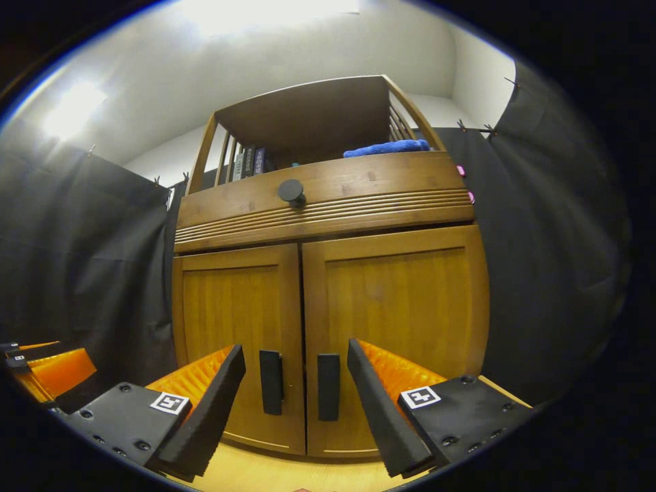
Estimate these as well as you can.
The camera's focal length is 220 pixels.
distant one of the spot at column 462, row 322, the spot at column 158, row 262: The spot at column 158, row 262
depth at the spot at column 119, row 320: 608 mm
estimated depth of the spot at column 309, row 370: 289 mm
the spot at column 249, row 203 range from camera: 385 mm
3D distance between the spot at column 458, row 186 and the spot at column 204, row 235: 479 mm
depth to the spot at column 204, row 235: 383 mm
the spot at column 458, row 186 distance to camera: 309 mm
